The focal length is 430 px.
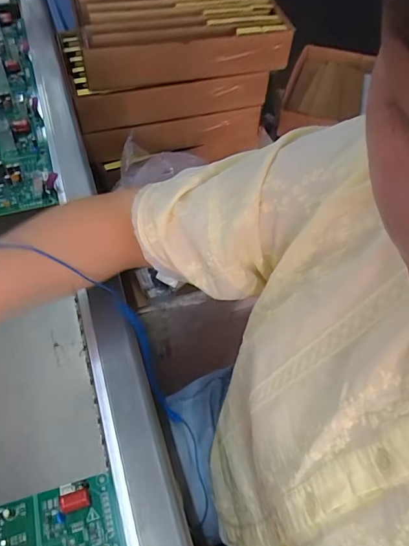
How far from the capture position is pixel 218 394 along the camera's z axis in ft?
1.804

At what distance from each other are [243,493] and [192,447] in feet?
0.410

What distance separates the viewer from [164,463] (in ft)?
1.217

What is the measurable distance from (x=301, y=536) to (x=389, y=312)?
16.2 cm

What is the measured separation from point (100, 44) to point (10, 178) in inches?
11.64

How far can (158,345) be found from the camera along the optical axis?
0.800 meters

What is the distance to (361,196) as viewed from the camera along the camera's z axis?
254 millimetres

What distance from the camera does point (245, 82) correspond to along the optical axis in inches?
30.90

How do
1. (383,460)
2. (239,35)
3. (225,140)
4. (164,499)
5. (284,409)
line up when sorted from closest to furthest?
(383,460) → (284,409) → (164,499) → (239,35) → (225,140)

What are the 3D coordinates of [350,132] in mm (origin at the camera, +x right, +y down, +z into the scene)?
(94, -90, 278)

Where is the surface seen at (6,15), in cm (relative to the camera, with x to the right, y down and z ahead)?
(-36.7, -47.9, 78.5)

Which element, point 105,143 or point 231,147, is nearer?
point 105,143

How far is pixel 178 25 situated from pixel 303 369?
673 millimetres

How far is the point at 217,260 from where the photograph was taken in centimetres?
33.1

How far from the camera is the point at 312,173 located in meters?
0.276

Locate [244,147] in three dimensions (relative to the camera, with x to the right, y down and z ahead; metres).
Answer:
(0.088, -0.274, 0.932)

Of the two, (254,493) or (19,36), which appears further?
(19,36)

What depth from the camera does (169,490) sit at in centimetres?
35.6

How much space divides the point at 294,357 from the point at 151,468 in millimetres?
163

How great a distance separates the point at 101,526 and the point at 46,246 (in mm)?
233

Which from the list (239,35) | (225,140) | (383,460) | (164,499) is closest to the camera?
(383,460)

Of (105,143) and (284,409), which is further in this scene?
(105,143)

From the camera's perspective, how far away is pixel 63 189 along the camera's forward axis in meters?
0.562
